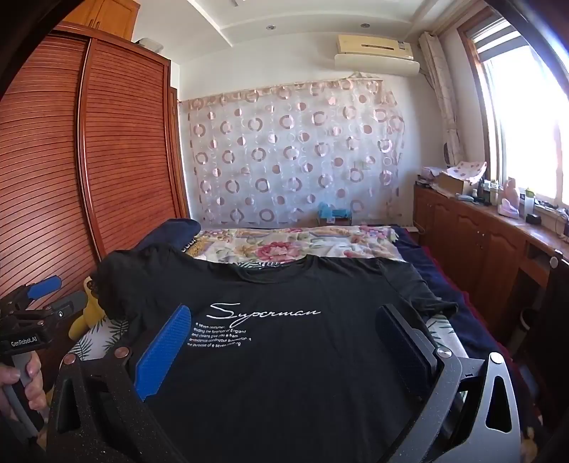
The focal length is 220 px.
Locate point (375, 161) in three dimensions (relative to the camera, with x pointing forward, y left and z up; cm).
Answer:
(183.9, -83.5, 76.2)

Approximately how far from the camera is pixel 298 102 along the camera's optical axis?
1.752 metres

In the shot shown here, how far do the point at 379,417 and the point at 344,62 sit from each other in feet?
7.408

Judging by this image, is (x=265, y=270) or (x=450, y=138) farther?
(x=450, y=138)

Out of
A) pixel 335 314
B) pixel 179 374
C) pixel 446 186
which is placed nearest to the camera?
pixel 179 374

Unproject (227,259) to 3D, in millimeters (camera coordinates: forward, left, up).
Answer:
(1084, 283, -73)

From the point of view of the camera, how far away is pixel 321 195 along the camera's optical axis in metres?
2.043

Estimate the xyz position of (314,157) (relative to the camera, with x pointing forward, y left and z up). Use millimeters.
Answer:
(1925, -279, 792)

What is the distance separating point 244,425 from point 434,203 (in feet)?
6.356

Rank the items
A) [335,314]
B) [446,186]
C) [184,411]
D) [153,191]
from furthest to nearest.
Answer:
[446,186]
[153,191]
[335,314]
[184,411]

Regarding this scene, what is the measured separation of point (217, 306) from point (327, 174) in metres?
1.827

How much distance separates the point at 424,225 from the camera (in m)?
1.733

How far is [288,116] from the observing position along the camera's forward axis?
5.948 ft

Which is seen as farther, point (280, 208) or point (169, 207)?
point (280, 208)

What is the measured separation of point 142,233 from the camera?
3.318 feet

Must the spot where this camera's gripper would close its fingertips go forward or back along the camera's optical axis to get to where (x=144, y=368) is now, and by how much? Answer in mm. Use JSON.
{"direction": "back", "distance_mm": 71}

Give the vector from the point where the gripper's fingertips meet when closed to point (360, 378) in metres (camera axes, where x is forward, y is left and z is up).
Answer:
(0.102, -0.093, -0.131)

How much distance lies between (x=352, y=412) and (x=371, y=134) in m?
2.095

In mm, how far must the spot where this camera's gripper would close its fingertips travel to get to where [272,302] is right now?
269

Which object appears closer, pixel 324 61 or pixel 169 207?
pixel 169 207

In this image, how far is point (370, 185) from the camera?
1929 mm

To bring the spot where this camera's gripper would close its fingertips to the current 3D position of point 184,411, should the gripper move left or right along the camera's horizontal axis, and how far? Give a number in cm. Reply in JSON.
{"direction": "left", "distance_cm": 11.7}

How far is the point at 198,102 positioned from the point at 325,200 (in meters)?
1.650

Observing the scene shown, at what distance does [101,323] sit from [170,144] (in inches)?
49.60

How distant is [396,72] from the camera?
1.420 metres

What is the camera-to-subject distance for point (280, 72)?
1652mm

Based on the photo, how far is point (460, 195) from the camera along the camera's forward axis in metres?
1.193
